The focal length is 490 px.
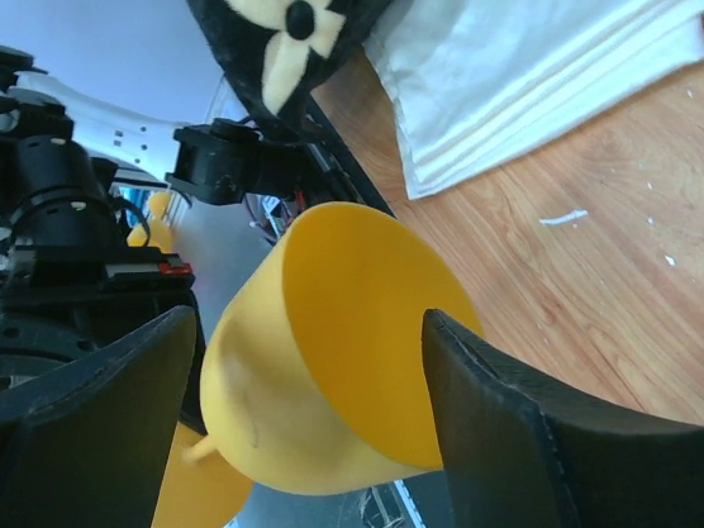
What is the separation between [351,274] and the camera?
0.476 ft

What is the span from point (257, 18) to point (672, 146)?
1.018ft

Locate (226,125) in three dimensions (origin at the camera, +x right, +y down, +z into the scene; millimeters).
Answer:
(-130, -142, 499)

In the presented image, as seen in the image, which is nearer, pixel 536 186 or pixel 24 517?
pixel 24 517

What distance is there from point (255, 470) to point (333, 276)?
0.063 meters

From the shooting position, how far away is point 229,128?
50.1cm

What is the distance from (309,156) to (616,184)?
351 millimetres

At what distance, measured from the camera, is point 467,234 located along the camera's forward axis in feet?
1.328

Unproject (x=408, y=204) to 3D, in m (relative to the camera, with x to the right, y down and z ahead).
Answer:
(0.052, -0.055, 0.458)

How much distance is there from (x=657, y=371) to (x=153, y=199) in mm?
941

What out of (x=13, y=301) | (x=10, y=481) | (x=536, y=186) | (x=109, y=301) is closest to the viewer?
(x=10, y=481)

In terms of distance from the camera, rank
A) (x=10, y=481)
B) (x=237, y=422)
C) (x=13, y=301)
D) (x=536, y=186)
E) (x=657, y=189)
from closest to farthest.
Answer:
(x=10, y=481)
(x=237, y=422)
(x=13, y=301)
(x=657, y=189)
(x=536, y=186)

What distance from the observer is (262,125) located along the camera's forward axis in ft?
1.588

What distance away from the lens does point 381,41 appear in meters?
0.444

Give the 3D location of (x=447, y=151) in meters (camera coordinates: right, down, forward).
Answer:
(0.077, -0.091, 0.400)

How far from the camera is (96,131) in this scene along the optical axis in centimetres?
48.6

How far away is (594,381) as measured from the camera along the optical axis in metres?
0.323

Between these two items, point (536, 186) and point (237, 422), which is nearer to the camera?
point (237, 422)

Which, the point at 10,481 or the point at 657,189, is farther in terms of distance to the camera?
the point at 657,189

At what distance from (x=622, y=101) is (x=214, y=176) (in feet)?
1.197

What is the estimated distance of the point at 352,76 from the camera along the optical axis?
0.531m

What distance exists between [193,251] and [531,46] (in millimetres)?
670

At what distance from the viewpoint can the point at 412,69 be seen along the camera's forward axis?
0.425m
